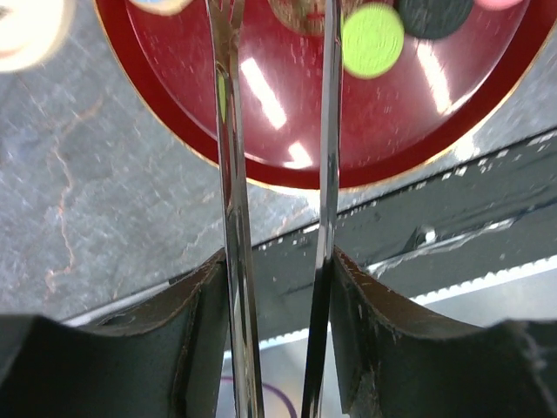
Prompt: How far must the end effector move forward until its tips are level with the white donut seen at (33, 25) in cm?
Response: 19.5

Prompt: Find: distance between gripper tips and the red tray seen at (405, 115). Measure in cm.
Response: 17.4

Prompt: Sideways move to line up with the white donut seen at (33, 25), please. Measure in cm. Count right as positive.
Response: -18.9

